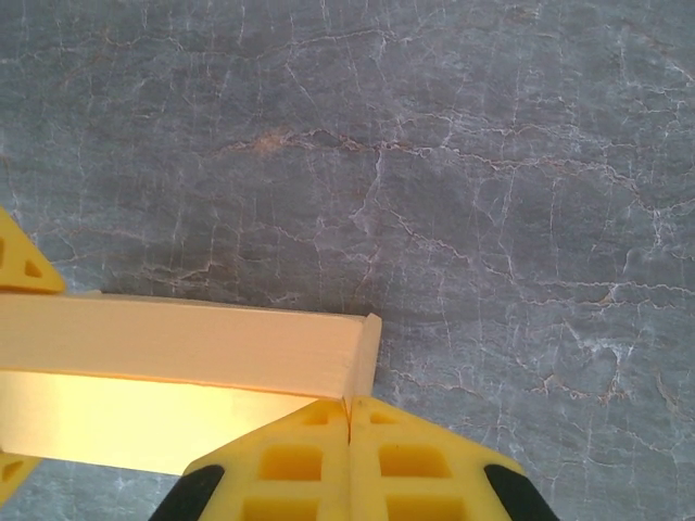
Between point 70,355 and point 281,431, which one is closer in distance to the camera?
point 281,431

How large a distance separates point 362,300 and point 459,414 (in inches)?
3.03

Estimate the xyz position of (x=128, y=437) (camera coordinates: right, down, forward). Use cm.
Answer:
(-6.2, 5.0, 11.7)

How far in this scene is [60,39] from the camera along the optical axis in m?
0.24

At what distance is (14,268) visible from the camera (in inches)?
5.17

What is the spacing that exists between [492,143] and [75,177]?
23.1 cm

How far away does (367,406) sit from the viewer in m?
0.08

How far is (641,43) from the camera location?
22.3cm

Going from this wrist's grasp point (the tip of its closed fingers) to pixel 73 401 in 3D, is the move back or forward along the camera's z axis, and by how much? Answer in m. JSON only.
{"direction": "forward", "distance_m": 0.024}

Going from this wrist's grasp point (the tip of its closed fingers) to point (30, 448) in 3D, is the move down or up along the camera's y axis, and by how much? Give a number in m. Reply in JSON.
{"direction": "down", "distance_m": 0.021}

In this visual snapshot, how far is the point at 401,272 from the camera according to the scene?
223 millimetres

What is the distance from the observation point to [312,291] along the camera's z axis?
22.5 cm

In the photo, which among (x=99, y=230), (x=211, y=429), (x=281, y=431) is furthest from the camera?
(x=99, y=230)

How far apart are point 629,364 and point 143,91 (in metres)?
0.30

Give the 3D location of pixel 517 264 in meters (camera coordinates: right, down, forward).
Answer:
(0.086, 0.004, 0.220)

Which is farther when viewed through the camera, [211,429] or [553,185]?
[553,185]

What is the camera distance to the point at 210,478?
0.199 ft

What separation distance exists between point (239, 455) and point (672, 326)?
0.23 meters

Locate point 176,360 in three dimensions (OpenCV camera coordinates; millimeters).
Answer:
(-47, 28, 114)

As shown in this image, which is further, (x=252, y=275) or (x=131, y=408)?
(x=252, y=275)

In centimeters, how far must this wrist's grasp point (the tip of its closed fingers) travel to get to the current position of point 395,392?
13.3

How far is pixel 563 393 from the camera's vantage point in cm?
21.5

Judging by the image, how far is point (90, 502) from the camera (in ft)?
0.74

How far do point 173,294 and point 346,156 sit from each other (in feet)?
0.40

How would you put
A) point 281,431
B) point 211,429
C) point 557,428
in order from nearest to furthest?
1. point 281,431
2. point 211,429
3. point 557,428

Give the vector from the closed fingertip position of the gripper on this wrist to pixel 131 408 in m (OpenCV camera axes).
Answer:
(-0.060, 0.006, 0.020)

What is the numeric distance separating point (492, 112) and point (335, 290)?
0.13 meters
